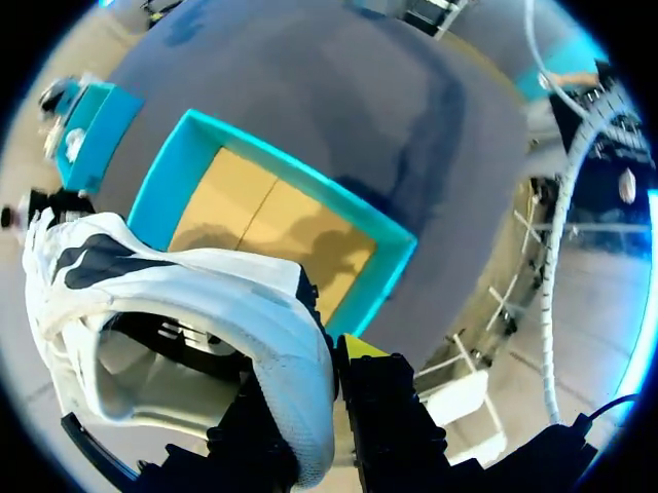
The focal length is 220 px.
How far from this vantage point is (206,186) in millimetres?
360

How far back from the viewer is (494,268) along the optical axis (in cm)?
117.4

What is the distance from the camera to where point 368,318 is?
24.0 centimetres

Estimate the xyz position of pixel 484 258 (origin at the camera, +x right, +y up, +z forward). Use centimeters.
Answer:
(34.2, -1.5, 38.5)

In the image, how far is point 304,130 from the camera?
364mm

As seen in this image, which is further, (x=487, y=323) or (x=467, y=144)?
(x=487, y=323)

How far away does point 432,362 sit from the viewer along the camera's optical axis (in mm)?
1186

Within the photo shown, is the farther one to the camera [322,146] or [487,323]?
[487,323]

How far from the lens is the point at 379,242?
0.364 meters

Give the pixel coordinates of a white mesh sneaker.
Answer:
[206, 298]

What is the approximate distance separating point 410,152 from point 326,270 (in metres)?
0.278

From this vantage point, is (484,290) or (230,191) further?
(484,290)

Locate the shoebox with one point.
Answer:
(298, 175)

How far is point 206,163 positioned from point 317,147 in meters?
0.217

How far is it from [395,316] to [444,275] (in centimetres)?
12.8

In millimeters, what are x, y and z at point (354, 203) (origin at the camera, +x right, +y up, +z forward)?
(30, 53, 238)

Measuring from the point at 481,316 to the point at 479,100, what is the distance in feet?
4.519

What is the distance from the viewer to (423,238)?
0.379m

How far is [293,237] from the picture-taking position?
14.55 inches
